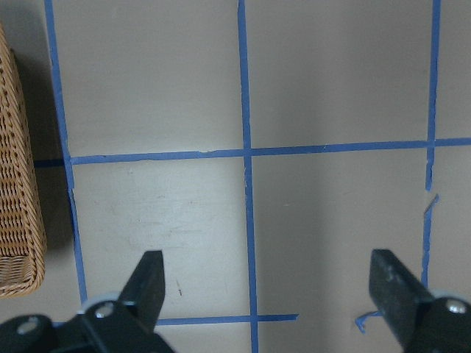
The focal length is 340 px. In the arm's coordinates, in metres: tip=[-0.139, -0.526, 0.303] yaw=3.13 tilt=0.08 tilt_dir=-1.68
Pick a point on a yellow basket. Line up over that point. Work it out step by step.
Yellow basket: pixel (15, 268)
Where the gripper would land: (254, 175)
Gap right in the picture ≈ -0.306 m
Gap up in the picture ≈ -0.110 m
Picture right, in the arm's axes = (cos(yaw), sin(yaw)) = (cos(3.13), sin(3.13)) = (-1.000, 0.012)
Picture up, in the arm's axes = (-sin(yaw), cos(yaw)) = (-0.012, -1.000)
Move = gap right × picture right + gap up × picture up = -0.306 × (-1.000, 0.012) + (-0.110) × (-0.012, -1.000) = (0.307, 0.106) m
Goal = tip + move = (-0.139, -0.526) + (0.307, 0.106) = (0.168, -0.420) m
Distance to move = √(0.307² + 0.106²) = 0.325 m
Lined up to begin with (within 0.02 m)? 0.325 ≥ 0.02, so no
